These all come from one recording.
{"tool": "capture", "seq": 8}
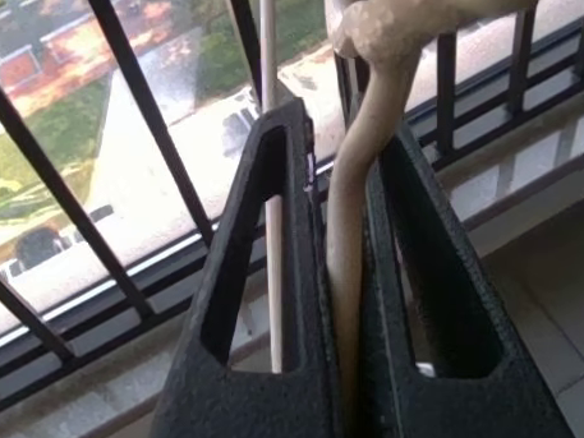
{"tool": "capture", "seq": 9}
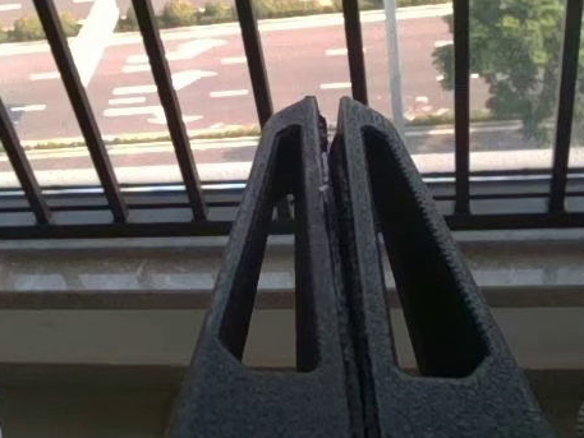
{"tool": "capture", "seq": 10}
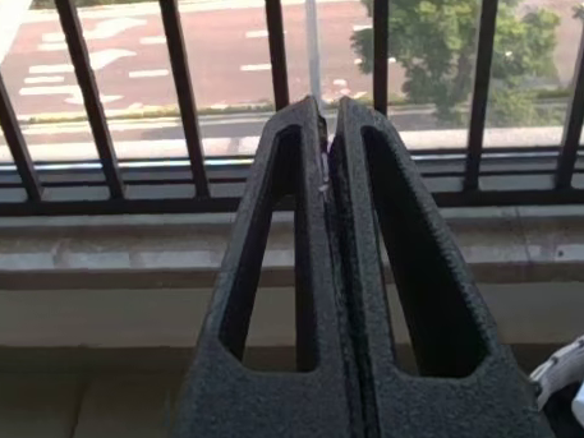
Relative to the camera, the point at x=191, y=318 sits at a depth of 103.2 centimetres.
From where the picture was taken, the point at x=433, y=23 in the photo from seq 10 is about 93.2 centimetres away.
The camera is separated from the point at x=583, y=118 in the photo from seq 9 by 99.9 centimetres.
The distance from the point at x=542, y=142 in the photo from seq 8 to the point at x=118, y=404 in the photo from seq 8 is 67.1 centimetres.
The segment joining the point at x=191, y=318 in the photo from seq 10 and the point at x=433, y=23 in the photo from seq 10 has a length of 45.5 centimetres.
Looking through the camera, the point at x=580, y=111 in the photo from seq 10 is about 100.7 centimetres away.
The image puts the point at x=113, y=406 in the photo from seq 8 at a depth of 102.0 centimetres.
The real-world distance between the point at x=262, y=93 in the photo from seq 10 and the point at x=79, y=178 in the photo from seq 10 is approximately 25.5 centimetres.
